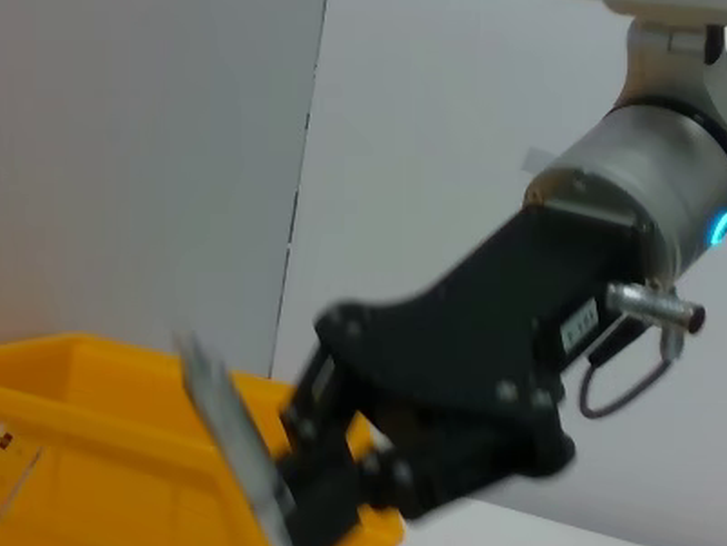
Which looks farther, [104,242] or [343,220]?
[343,220]

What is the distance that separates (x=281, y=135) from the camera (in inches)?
33.64

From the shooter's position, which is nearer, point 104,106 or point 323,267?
point 104,106

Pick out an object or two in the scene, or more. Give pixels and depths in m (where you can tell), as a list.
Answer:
- pen (263, 505)
- yellow bin (93, 481): 0.477 m

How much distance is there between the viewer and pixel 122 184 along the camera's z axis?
0.662 meters

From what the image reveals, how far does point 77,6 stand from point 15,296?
0.160 meters

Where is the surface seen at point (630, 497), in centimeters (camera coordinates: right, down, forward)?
(19.9, 16.9, 84.7)

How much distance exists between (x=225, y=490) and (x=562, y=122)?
487mm

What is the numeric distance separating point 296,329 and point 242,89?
0.745 ft

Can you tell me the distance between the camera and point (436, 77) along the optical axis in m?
0.865

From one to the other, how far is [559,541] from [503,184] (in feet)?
0.877

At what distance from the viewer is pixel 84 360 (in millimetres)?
624

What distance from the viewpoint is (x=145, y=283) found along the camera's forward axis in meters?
0.710

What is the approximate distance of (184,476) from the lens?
45.6 cm

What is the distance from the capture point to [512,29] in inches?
33.25

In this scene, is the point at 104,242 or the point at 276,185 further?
the point at 276,185

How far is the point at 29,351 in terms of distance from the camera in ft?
1.936

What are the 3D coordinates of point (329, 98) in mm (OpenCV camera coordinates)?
(-28, -141, 890)
